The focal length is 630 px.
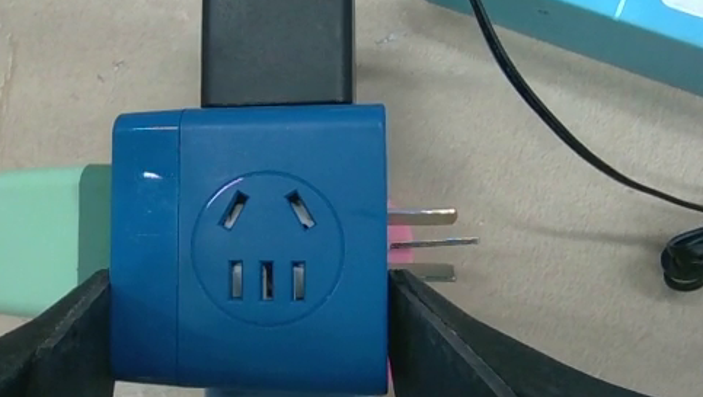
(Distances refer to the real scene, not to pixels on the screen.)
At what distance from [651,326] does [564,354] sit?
2.6 centimetres

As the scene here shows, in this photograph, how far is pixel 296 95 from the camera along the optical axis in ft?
0.444

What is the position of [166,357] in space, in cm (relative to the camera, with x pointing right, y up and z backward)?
(-3.8, -3.3, -12.7)

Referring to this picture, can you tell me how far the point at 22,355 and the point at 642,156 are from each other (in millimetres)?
177

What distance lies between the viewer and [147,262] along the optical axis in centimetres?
12.7

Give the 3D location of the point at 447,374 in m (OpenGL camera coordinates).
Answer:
(0.015, -0.028, -0.103)

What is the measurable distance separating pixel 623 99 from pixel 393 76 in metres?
0.068

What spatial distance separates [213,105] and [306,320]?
5.1 cm

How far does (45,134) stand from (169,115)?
0.103 m

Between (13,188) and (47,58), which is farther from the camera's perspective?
(47,58)

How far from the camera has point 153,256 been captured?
12.7 cm

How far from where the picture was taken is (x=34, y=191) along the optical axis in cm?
15.7

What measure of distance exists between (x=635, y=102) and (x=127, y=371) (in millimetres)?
163

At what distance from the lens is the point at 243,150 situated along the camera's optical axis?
127 millimetres

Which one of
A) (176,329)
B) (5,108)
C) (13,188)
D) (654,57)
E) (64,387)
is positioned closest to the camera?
(64,387)

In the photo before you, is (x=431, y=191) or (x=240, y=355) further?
(x=431, y=191)

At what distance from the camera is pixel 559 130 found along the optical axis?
197mm

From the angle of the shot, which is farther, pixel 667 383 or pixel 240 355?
pixel 667 383

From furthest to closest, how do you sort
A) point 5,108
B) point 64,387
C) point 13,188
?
point 5,108 > point 13,188 > point 64,387

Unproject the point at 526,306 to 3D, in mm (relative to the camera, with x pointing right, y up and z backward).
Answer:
(51, -32, -198)

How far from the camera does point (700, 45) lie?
0.558 feet

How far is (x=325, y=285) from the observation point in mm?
126

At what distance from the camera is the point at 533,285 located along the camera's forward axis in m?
0.199
